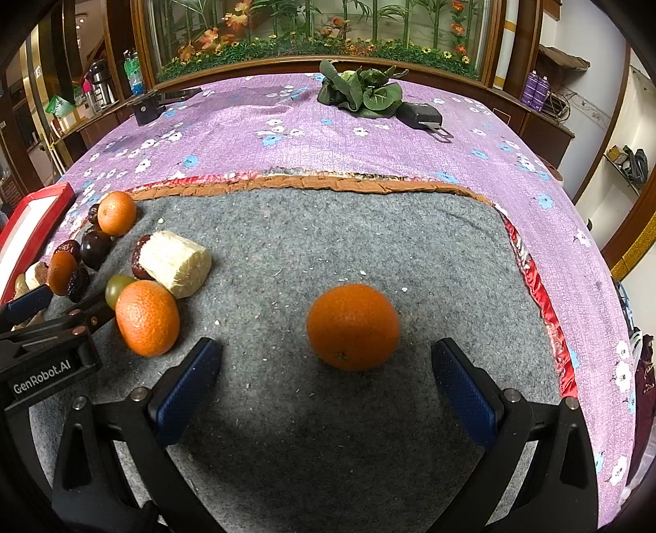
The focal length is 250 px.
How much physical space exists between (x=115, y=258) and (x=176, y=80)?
1348mm

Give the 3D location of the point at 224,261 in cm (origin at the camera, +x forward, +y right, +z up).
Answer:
(13.8, -5.8, 0.5)

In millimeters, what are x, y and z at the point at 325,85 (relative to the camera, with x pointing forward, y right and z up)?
(292, 1, 264)

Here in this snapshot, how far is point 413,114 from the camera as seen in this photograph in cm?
25.4

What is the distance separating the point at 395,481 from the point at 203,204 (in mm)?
201

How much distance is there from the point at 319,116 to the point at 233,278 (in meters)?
0.249

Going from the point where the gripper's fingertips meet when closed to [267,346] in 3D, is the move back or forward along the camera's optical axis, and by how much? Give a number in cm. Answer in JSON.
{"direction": "back", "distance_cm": 1.9}

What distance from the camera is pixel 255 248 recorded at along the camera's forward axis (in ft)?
0.468

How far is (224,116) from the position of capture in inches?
10.79

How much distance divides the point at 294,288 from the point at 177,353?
0.070 meters

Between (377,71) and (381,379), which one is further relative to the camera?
(377,71)

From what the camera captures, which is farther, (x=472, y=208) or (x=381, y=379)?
(x=472, y=208)

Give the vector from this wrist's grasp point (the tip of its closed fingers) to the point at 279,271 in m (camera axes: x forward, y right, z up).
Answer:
(0.005, -0.026, 0.036)

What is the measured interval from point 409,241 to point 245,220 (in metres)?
0.104

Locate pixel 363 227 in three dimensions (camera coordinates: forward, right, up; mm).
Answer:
(152, 24, 26)

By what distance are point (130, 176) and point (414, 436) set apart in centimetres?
34.8

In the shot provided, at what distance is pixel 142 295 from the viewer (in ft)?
0.299

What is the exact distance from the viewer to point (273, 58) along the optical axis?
0.862 m

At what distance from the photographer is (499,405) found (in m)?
0.056

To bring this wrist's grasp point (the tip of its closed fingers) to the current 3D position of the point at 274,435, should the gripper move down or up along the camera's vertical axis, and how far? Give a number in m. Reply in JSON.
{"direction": "down", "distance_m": 0.031}

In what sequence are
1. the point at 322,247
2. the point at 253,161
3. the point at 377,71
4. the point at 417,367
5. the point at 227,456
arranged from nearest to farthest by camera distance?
the point at 227,456, the point at 417,367, the point at 322,247, the point at 253,161, the point at 377,71

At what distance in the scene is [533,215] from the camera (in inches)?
6.88

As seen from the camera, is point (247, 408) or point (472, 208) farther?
point (472, 208)

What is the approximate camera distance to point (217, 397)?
95 mm

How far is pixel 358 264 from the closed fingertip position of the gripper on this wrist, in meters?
0.044

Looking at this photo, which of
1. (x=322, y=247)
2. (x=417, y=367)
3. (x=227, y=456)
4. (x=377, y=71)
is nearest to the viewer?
(x=227, y=456)

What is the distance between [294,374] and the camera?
0.103 meters
